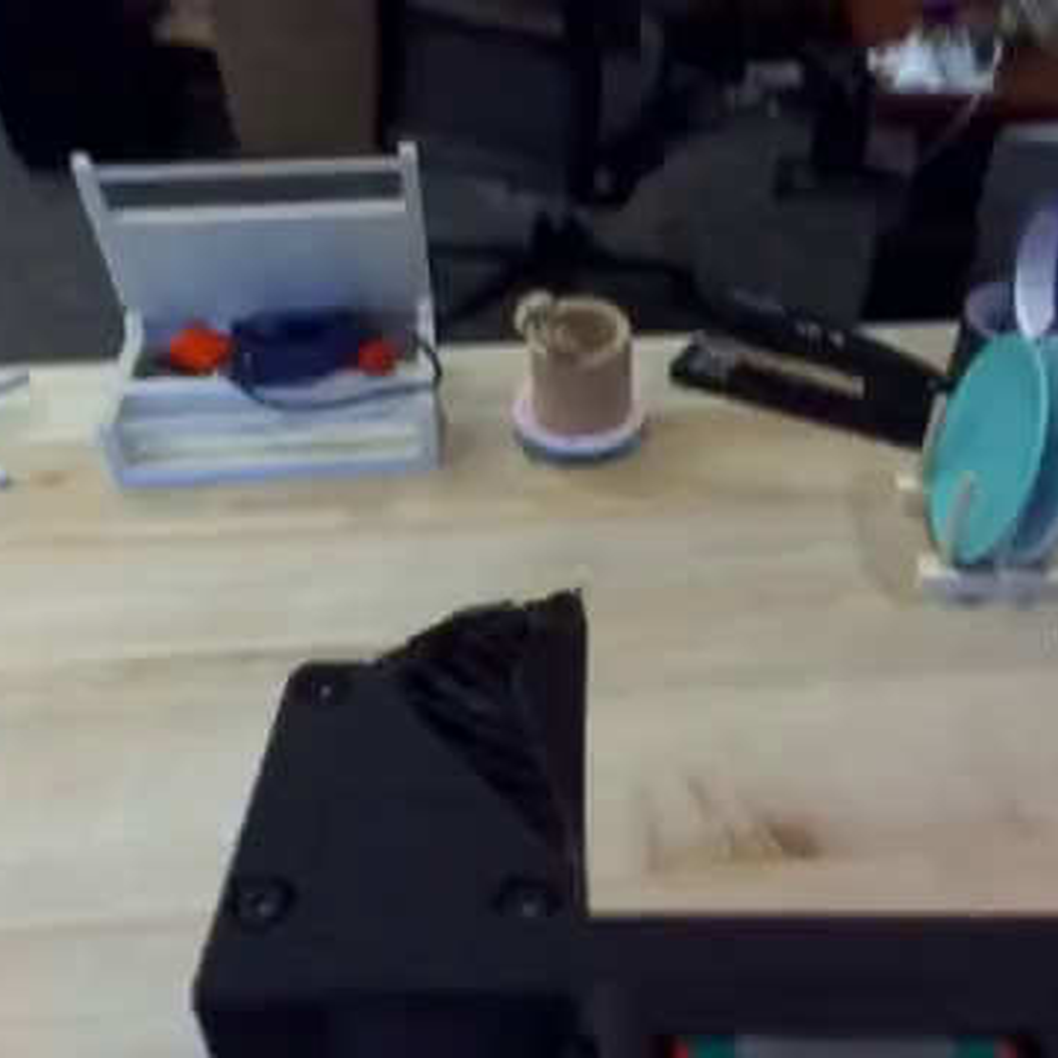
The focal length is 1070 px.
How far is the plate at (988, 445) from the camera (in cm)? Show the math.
Physical size ≈ 11.2 cm
Opposite edges: (960, 562), (1016, 337)
Size in pixels = √((1016 - 960)² + (562 - 337)²) = 232 px
Depth = focal length × physical size / size in pixels = 1070 × 11.2 / 232 = 51.7 cm
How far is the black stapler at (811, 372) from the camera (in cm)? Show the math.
Physical size ≈ 6.1 cm
Opposite edges: (799, 415), (825, 322)
Size in pixels = √((825 - 799)² + (415 - 322)²) = 97 px
Depth = focal length × physical size / size in pixels = 1070 × 6.1 / 97 = 67.3 cm
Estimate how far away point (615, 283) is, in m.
2.359
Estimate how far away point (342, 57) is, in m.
2.087
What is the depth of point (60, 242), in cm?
273.4
